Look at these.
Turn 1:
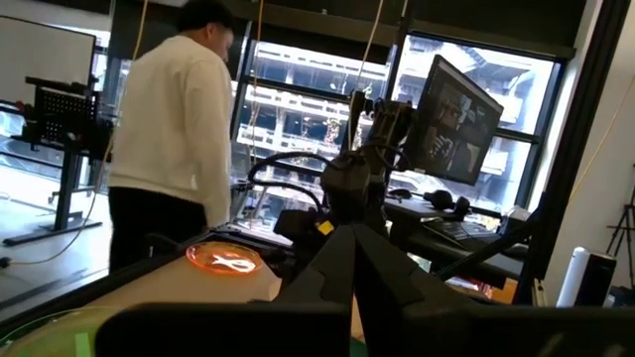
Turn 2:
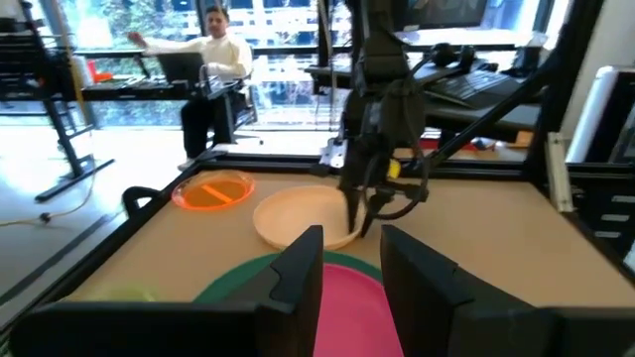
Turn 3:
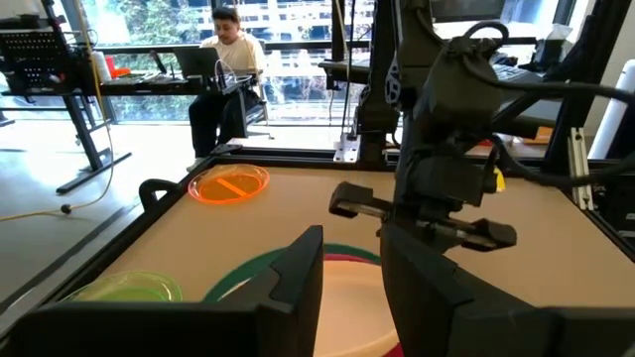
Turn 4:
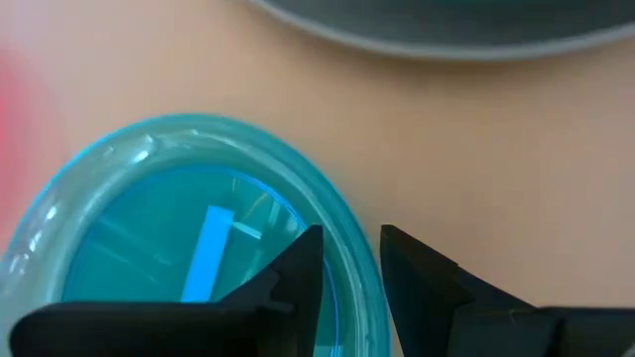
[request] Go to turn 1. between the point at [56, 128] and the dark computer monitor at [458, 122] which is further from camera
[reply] I'd go with the point at [56, 128].
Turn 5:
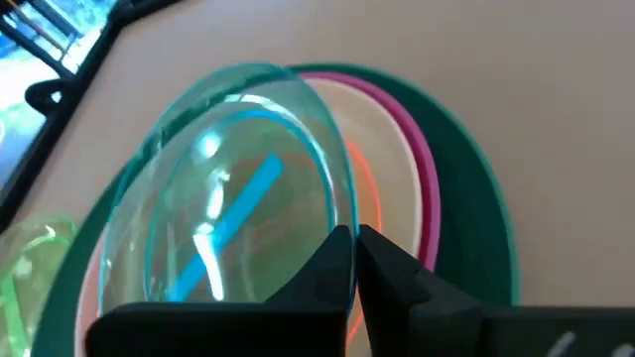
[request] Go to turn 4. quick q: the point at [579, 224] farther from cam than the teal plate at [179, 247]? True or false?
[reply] False.
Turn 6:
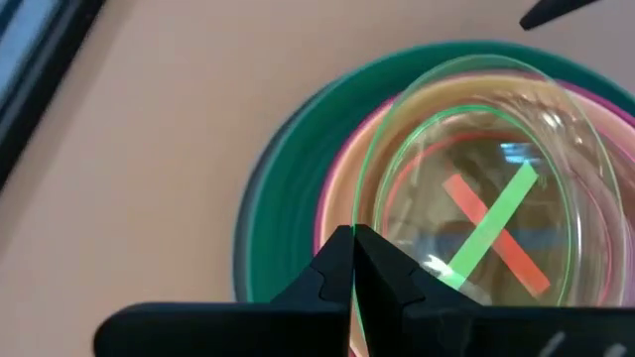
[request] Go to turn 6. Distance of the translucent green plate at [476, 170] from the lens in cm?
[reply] The depth is 18 centimeters.
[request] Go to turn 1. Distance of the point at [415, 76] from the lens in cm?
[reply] Around 322 centimeters.
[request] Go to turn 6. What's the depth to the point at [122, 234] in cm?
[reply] It's roughly 21 centimeters from the lens.
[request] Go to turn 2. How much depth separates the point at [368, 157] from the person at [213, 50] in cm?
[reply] Roughly 182 centimeters.
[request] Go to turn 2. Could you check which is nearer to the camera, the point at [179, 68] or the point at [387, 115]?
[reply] The point at [387, 115] is closer.
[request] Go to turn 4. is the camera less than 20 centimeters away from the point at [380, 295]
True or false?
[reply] True.
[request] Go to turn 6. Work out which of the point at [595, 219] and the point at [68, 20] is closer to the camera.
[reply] I'd say the point at [595, 219].
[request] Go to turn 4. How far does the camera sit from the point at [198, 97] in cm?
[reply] Depth: 14 centimeters.
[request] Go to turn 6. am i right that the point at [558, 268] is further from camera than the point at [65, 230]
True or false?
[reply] False.
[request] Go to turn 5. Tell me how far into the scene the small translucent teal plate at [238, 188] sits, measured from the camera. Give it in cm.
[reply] The small translucent teal plate at [238, 188] sits about 16 centimeters away.
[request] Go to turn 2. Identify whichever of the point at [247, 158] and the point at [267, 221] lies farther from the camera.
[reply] I'd go with the point at [247, 158].
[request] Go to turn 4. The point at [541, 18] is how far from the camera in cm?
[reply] Looks like 11 centimeters.
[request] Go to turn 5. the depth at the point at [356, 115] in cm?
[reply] It's about 17 centimeters away.
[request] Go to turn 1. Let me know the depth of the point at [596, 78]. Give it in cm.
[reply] Around 62 centimeters.
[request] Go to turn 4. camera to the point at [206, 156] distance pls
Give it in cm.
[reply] Somewhere near 13 centimeters.
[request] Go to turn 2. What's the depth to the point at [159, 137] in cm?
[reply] Depth: 329 centimeters.
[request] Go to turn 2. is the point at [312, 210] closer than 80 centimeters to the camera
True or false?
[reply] True.
